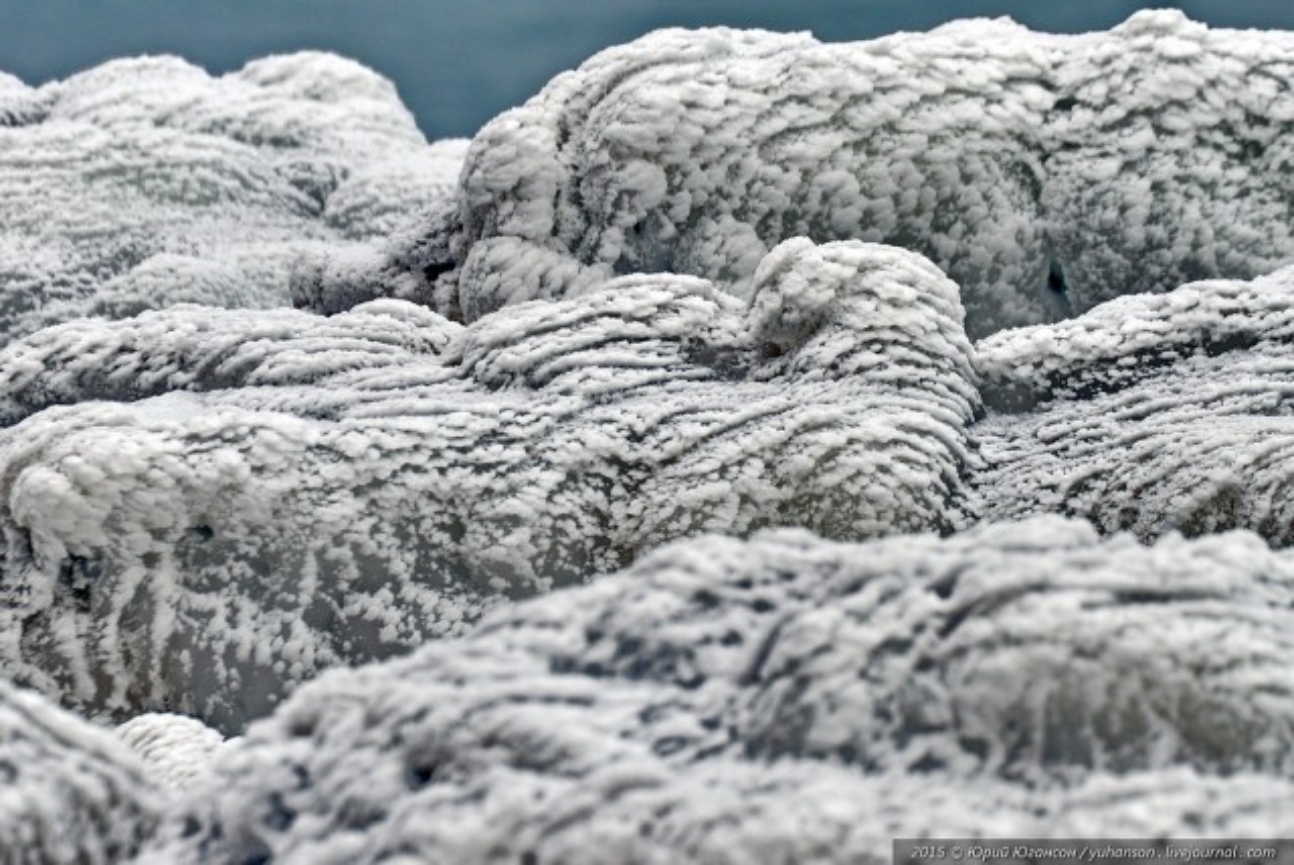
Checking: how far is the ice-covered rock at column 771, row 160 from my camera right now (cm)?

Estimated at 260.7 cm.

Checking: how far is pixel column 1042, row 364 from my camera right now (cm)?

Estimated at 227.4 cm.

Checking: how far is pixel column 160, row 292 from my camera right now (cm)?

Estimated at 324.4 cm.

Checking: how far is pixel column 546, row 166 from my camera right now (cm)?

Estimated at 268.7 cm.

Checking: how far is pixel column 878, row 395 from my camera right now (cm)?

Estimated at 217.7 cm.

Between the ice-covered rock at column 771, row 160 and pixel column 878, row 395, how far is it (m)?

They're about 0.504 m apart.

